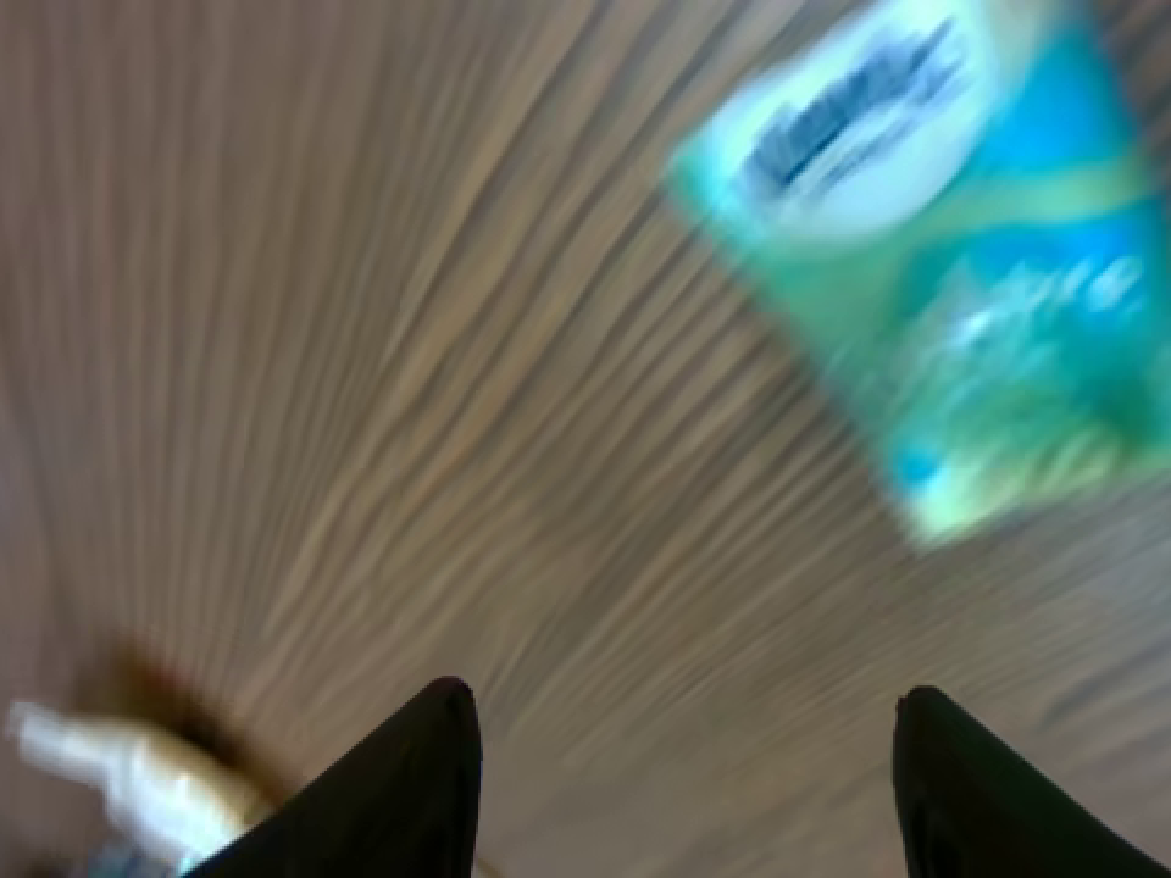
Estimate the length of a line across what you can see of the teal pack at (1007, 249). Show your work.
Actual span ≈ 5.7 cm
Edges: (797, 337), (1160, 187)
Span in pixels = sqrt((1160 - 797)^2 + (337 - 187)^2) = 393 px
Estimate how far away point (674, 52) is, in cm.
12.7
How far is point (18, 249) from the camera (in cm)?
21.7
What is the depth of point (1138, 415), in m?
0.10
